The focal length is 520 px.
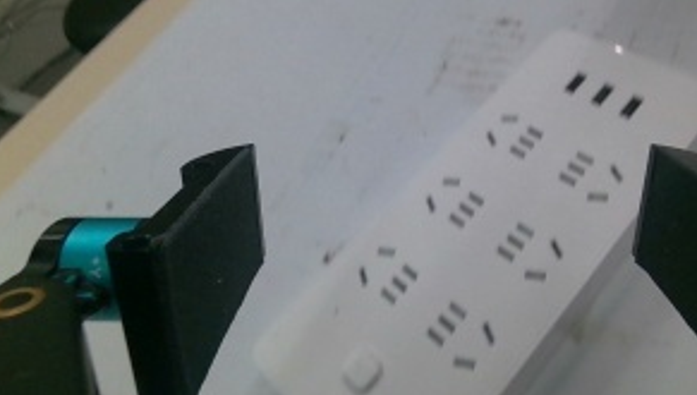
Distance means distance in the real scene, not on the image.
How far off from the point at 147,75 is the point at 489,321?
318 mm

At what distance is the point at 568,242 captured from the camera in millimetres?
194

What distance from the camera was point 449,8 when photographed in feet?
1.09

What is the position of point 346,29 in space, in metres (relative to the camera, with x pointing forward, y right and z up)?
(0.354, -0.001, 0.115)

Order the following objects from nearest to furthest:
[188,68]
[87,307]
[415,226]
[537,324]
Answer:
[87,307] → [537,324] → [415,226] → [188,68]

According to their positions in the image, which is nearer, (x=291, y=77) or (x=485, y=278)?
(x=485, y=278)

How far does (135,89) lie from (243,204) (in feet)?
1.08

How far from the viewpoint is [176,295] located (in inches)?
3.03

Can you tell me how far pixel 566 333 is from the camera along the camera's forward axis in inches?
7.89

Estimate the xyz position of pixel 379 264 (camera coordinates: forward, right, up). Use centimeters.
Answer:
(21.6, 1.3, -2.7)

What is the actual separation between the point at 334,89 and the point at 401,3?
8.4cm

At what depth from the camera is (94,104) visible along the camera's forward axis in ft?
1.30

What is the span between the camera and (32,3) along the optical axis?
7.098ft

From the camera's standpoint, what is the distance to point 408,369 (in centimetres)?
19.0

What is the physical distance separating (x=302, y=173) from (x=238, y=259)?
0.650 feet

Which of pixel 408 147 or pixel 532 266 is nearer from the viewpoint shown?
pixel 532 266

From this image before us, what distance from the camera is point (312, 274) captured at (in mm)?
259

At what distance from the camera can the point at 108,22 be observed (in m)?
0.94

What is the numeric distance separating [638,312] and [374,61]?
20.9cm

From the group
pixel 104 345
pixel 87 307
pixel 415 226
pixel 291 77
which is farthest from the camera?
pixel 291 77

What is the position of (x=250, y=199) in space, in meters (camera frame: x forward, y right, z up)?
(0.107, -0.019, 0.000)
